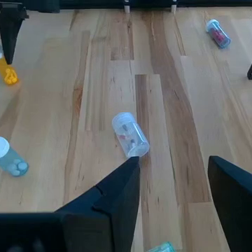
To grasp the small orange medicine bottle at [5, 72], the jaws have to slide left.
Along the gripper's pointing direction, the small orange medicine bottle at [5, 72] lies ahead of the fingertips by 268mm.
